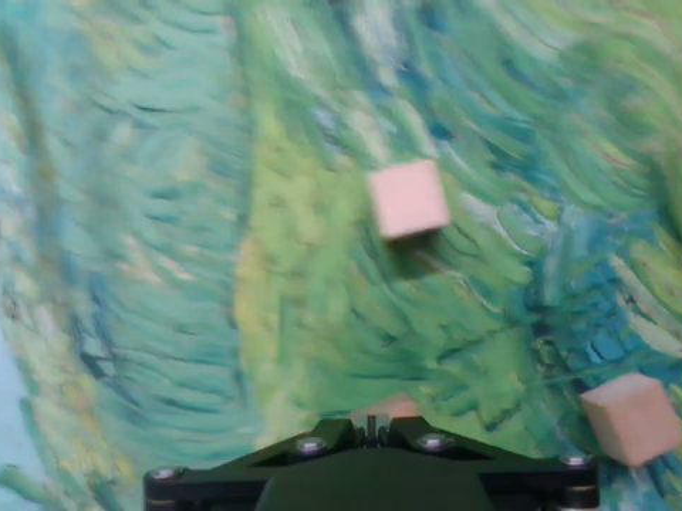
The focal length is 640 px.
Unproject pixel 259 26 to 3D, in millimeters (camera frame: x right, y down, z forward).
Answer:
(-39, -111, 315)

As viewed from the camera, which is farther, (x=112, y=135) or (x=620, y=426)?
(x=112, y=135)

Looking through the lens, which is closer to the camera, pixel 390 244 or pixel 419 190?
pixel 419 190

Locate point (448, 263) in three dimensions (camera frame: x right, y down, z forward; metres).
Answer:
(0.053, 0.004, 0.314)

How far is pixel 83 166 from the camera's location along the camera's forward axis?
311 mm

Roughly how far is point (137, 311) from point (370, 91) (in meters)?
0.154

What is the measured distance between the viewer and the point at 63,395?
1.013 feet

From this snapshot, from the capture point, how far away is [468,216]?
31.4 centimetres

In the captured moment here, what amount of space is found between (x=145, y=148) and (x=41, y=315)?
91 millimetres

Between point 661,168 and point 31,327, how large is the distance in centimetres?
31.4

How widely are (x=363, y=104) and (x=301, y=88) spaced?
0.031 m

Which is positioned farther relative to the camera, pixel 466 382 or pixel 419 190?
pixel 466 382

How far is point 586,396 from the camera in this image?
308 mm

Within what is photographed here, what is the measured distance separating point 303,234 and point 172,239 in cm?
6.2

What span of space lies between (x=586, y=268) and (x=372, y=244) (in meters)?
0.108

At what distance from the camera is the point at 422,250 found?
1.030 feet

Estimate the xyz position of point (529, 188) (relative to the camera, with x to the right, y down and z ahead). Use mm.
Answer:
(94, -34, 315)

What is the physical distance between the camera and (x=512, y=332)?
313 millimetres

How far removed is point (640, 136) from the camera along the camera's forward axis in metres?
0.316

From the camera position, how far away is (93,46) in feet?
1.024

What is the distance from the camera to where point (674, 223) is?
1.034 feet
